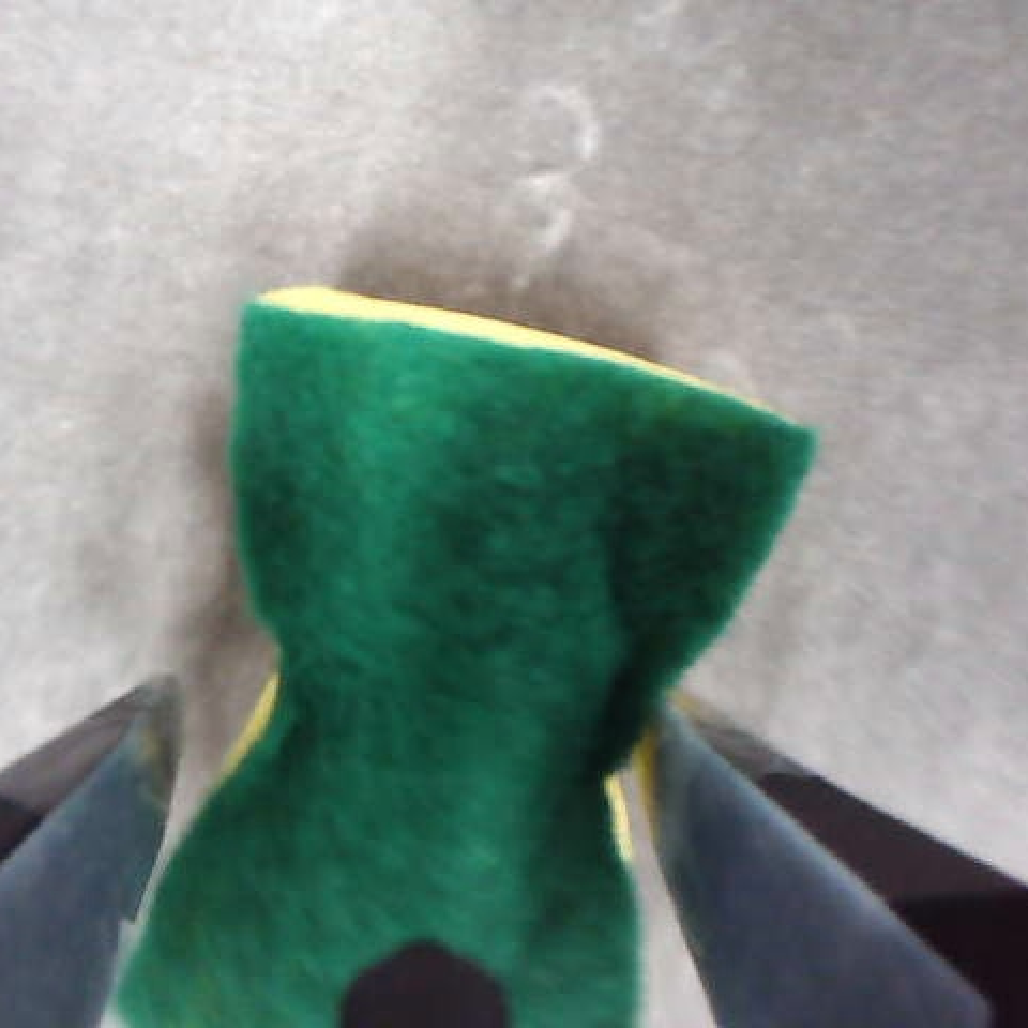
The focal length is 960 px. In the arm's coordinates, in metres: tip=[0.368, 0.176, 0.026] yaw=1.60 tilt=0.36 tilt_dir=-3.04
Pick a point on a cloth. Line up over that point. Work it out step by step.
Cloth: at (457, 709)
Spot straight below the gripper: (408, 697)
Offset right in the image ≈ 0.006 m
Offset up in the image ≈ 0.003 m
Image right, in the arm's axes = (cos(yaw), sin(yaw)) = (cos(1.60), sin(1.60)) = (-0.029, 1.000)
Image up, in the arm's axes = (-sin(yaw), cos(yaw)) = (-1.000, -0.029)
Move = offset right × image right + offset up × image up = 0.006 × (-0.029, 1.000) + 0.003 × (-1.000, -0.029) = (-0.003, 0.006) m
New position = tip + move = (0.368, 0.176) + (-0.003, 0.006) = (0.365, 0.182) m
Distance to move = √((-0.003)² + 0.006²) = 0.007 m
Already lined up (within 0.02 m)? 0.007 < 0.02, so yes
